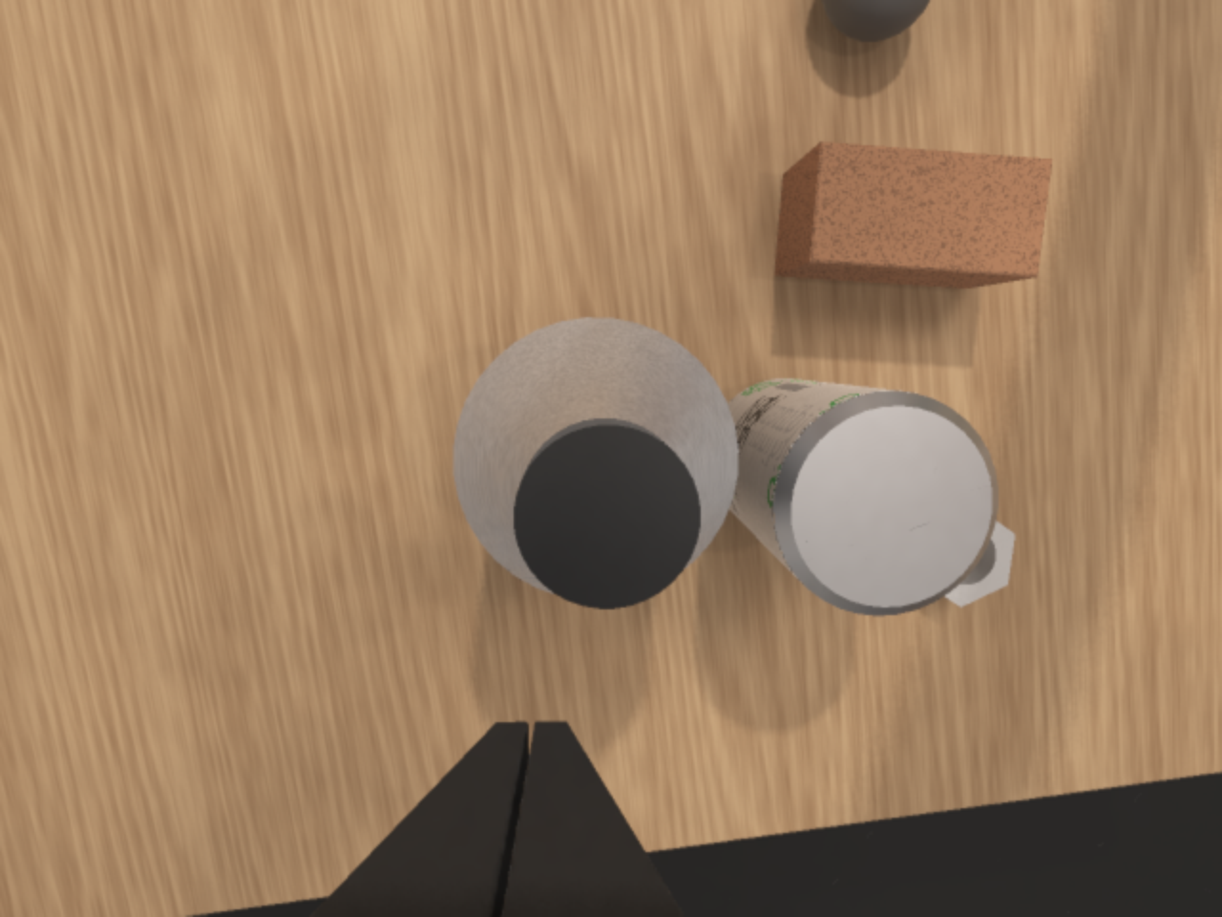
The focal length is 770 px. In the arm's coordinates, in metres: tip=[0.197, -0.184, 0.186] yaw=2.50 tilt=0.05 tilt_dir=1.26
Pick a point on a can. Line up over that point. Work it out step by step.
Can: at (863, 491)
Going straight down, the gripper lands at: (558, 513)
Offset right in the picture ≈ 0.089 m
Offset up in the picture ≈ 0.030 m
Picture right, in the arm's axes = (cos(yaw), sin(yaw)) = (cos(2.50), sin(2.50)) = (-0.801, 0.598)
Picture up, in the arm's axes = (-sin(yaw), cos(yaw)) = (-0.598, -0.801)
Move = offset right * picture right + offset up * picture up = 0.089 * (-0.801, 0.598) + 0.030 * (-0.598, -0.801) = (-0.089, 0.029) m
Target = tip + move = (0.197, -0.184) + (-0.089, 0.029) = (0.108, -0.155) m
Distance to move = sqrt((-0.089)^2 + 0.029^2) = 0.094 m
Lined up before the move (within 0.02 m)? 0.094 >= 0.02, so no
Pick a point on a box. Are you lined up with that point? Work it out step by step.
Box: at (911, 216)
Going straight down, the gripper lands at: (558, 513)
Offset right in the picture ≈ 0.128 m
Offset up in the picture ≈ 0.117 m
Picture right, in the arm's axes = (cos(yaw), sin(yaw)) = (cos(2.50), sin(2.50)) = (-0.801, 0.598)
Picture up, in the arm's axes = (-sin(yaw), cos(yaw)) = (-0.598, -0.801)
Move = offset right * picture right + offset up * picture up = 0.128 * (-0.801, 0.598) + 0.117 * (-0.598, -0.801) = (-0.172, -0.017) m
Target = tip + move = (0.197, -0.184) + (-0.172, -0.017) = (0.025, -0.201) m
Distance to move = sqrt((-0.172)^2 + (-0.017)^2) = 0.173 m
Lined up (within 0.02 m)? 0.173 >= 0.02, so no
